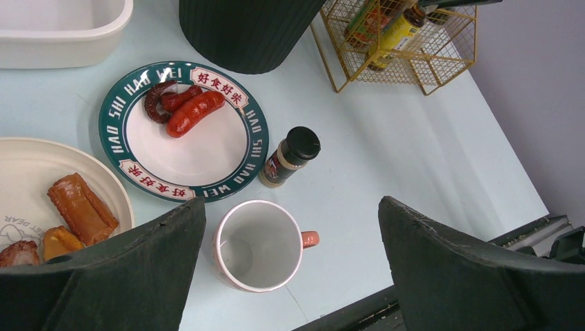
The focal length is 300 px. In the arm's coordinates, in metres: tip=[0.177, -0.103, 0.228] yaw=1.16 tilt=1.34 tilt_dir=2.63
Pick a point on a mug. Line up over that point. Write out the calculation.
Mug: pixel (261, 241)
Going straight down, the gripper lands at: (212, 262)
Gap right in the picture ≈ 0.044 m
Gap up in the picture ≈ 0.020 m
Picture right, in the arm's axes = (cos(yaw), sin(yaw)) = (cos(1.16), sin(1.16)) = (0.399, 0.917)
Picture up, in the arm's axes = (-sin(yaw), cos(yaw)) = (-0.917, 0.399)
Move = gap right × picture right + gap up × picture up = 0.044 × (0.399, 0.917) + 0.020 × (-0.917, 0.399) = (-0.001, 0.048) m
Target = tip + move = (0.177, -0.103) + (-0.001, 0.048) = (0.176, -0.055) m
Distance to move = √((-0.001)² + 0.048²) = 0.048 m
Lined up to begin with (within 0.02 m)? 0.048 ≥ 0.02, so no
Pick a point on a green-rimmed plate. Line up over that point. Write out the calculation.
Green-rimmed plate: pixel (203, 165)
Going straight down, the gripper lands at: (212, 262)
Gap right in the picture ≈ -0.026 m
Gap up in the picture ≈ 0.115 m
Picture right, in the arm's axes = (cos(yaw), sin(yaw)) = (cos(1.16), sin(1.16)) = (0.399, 0.917)
Picture up, in the arm's axes = (-sin(yaw), cos(yaw)) = (-0.917, 0.399)
Move = gap right × picture right + gap up × picture up = -0.026 × (0.399, 0.917) + 0.115 × (-0.917, 0.399) = (-0.116, 0.022) m
Target = tip + move = (0.177, -0.103) + (-0.116, 0.022) = (0.061, -0.081) m
Distance to move = √((-0.116)² + 0.022²) = 0.118 m
Lined up to begin with (within 0.02 m)? 0.118 ≥ 0.02, so no
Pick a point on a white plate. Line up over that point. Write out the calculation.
White plate: pixel (37, 161)
Going straight down, the gripper lands at: (212, 262)
Gap right in the picture ≈ -0.186 m
Gap up in the picture ≈ 0.085 m
Picture right, in the arm's axes = (cos(yaw), sin(yaw)) = (cos(1.16), sin(1.16)) = (0.399, 0.917)
Picture up, in the arm's axes = (-sin(yaw), cos(yaw)) = (-0.917, 0.399)
Move = gap right × picture right + gap up × picture up = -0.186 × (0.399, 0.917) + 0.085 × (-0.917, 0.399) = (-0.152, -0.137) m
Target = tip + move = (0.177, -0.103) + (-0.152, -0.137) = (0.025, -0.240) m
Distance to move = √((-0.152)² + (-0.137)²) = 0.205 m
Lined up to begin with (within 0.02 m)? 0.205 ≥ 0.02, so no
